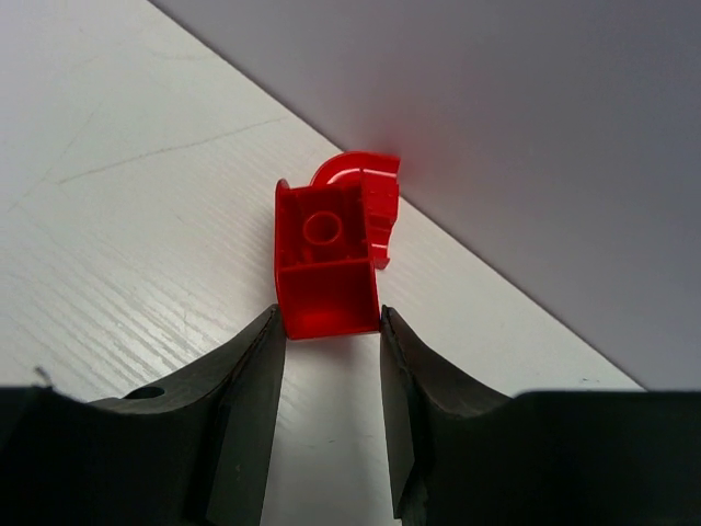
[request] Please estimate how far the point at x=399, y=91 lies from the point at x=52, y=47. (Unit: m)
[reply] Best guess: 0.16 metres.
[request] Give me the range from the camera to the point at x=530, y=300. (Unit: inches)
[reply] About 8 inches from the camera.
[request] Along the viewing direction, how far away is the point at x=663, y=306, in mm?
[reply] Roughly 177 millimetres from the viewpoint.
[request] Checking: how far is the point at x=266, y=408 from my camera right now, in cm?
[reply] Close to 11 centimetres.
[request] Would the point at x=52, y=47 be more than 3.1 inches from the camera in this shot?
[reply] yes
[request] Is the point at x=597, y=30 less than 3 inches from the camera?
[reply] no
